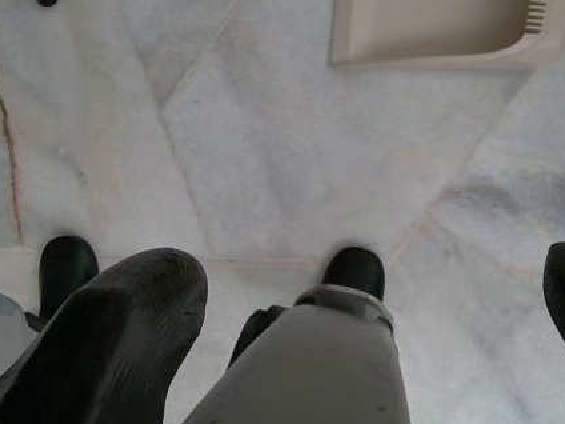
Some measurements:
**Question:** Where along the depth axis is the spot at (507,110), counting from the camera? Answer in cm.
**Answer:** 61.9 centimetres

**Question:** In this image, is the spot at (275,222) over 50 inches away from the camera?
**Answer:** no

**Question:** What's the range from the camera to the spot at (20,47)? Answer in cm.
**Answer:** 65.8 centimetres

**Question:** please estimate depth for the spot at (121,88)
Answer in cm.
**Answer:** 65.2 centimetres

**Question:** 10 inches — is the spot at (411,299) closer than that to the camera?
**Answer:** no

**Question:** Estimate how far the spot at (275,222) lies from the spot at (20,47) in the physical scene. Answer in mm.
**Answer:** 379 millimetres

